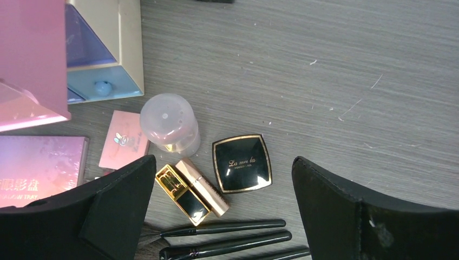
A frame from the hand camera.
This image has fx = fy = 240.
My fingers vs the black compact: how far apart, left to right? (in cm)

1.9cm right

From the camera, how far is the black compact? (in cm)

27.6cm

